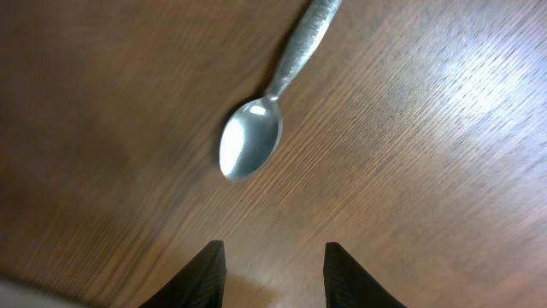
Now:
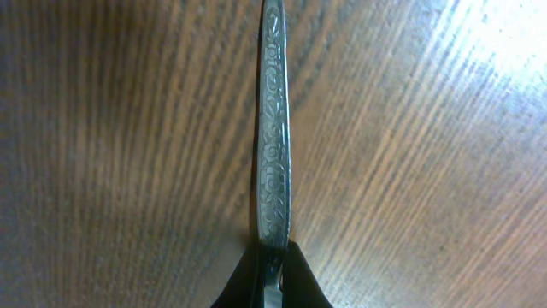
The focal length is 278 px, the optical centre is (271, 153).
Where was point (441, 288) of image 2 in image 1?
[381, 150]
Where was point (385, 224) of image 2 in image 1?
[365, 86]
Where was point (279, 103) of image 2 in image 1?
out of view
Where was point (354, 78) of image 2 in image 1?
out of view
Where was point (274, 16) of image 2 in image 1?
out of view
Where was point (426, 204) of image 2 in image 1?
[393, 79]
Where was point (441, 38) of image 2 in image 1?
out of view
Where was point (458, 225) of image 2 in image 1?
[405, 102]
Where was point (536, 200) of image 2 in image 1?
[450, 98]
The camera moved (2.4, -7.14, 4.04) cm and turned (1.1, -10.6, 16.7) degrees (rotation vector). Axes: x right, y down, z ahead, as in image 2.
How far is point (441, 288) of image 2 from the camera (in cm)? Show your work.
In image 1: (381, 150)
Lens distortion: small
Corrected for the turn = (381, 150) rotated by (-1.1, 10.6, -16.7) degrees = (440, 113)
Disparity in y = 113 - 288 = -175 px
Pixels from centre = 113 - 153 = -40 px
Depth = (focal length * move down - pixels from centre * move ahead) / disparity = (278 * (-7.14) - (-40) * 4.04) / (-175) = (-1984.92 - (-161.6)) / (-175) = -1823.32 / (-175) = 10.4 cm
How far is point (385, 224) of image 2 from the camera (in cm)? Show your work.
In image 1: (365, 86)
Lens distortion: small
Corrected for the turn = (365, 86) rotated by (-1.1, 10.6, -16.7) degrees = (400, 53)
Disparity in y = 53 - 224 = -171 px
Pixels from centre = 53 - 153 = -100 px
Depth = (focal length * move down - pixels from centre * move ahead) / disparity = (278 * (-7.14) - (-100) * 4.04) / (-171) = (-1984.92 - (-404)) / (-171) = -1580.92 / (-171) = 9.2 cm
